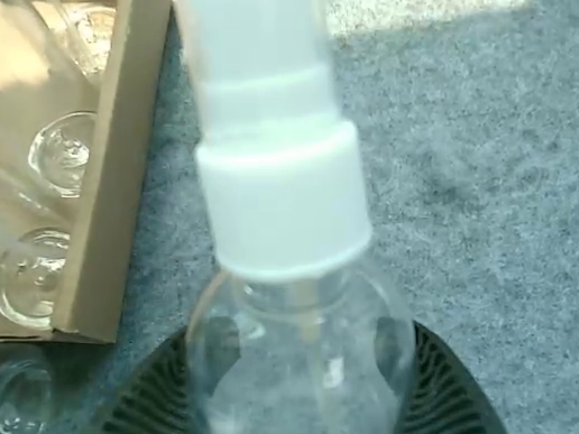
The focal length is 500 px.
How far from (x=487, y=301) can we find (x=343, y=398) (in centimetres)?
10.0

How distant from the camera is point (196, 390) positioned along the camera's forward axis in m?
0.103

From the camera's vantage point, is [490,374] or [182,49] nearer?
[490,374]

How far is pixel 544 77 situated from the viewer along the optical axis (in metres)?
0.207

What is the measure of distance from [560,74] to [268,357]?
0.596ft

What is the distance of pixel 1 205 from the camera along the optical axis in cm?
20.1

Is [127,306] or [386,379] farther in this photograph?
[127,306]

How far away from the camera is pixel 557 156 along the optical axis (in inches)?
7.71

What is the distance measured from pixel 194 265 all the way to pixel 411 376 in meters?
0.108

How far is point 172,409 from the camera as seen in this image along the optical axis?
0.096 metres

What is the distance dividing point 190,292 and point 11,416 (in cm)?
7.1

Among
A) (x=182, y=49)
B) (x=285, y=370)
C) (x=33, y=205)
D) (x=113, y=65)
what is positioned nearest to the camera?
(x=285, y=370)

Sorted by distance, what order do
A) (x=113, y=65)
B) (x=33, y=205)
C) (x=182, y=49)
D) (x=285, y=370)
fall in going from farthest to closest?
1. (x=182, y=49)
2. (x=33, y=205)
3. (x=113, y=65)
4. (x=285, y=370)

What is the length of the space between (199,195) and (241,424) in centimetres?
11.2

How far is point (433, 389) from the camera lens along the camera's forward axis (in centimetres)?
9.6

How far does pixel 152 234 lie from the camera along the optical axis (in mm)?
195

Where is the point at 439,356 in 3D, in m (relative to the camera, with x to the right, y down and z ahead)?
(0.032, 0.030, 0.106)

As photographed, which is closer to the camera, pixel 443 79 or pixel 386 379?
pixel 386 379

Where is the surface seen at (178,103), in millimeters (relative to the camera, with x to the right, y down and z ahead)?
(-45, -46, 213)

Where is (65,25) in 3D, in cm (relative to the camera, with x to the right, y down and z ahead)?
(-9.5, -8.1, 22.4)

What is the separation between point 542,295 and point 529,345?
0.064ft

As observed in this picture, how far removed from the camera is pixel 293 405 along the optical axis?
0.333ft

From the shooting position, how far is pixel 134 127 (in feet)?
0.619
